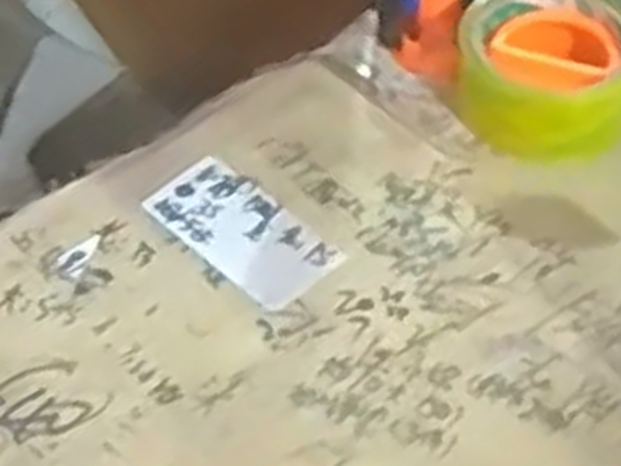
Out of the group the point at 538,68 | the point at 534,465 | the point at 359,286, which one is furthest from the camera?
the point at 538,68

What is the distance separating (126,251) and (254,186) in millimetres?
75

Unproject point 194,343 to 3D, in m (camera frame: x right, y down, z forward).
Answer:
(-0.054, 0.051, 0.560)

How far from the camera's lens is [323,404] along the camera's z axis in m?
0.538

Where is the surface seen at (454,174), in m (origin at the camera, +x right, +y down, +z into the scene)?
(0.076, -0.031, 0.629)

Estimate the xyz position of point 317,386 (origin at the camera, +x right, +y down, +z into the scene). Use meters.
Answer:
(0.003, 0.069, 0.545)

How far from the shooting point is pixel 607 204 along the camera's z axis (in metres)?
0.616

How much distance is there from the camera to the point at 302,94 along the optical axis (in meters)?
0.669

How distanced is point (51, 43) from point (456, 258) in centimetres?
56.9

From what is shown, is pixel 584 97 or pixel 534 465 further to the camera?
pixel 584 97

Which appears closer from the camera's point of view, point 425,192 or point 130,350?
point 130,350

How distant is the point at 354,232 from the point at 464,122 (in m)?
0.097

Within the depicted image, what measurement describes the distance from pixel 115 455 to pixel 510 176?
9.89 inches

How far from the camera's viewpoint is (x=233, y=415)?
1.751ft

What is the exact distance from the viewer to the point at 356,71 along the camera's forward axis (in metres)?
0.689

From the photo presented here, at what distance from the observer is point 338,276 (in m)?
0.583

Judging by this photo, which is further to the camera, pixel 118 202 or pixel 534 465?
pixel 118 202

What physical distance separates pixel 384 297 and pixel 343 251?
34mm

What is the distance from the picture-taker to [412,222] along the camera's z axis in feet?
1.982

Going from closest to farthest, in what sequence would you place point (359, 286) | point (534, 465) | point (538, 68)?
point (534, 465), point (359, 286), point (538, 68)

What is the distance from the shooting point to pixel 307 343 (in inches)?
22.06

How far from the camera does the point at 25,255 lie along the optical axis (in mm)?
589

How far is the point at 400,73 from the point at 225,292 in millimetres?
185
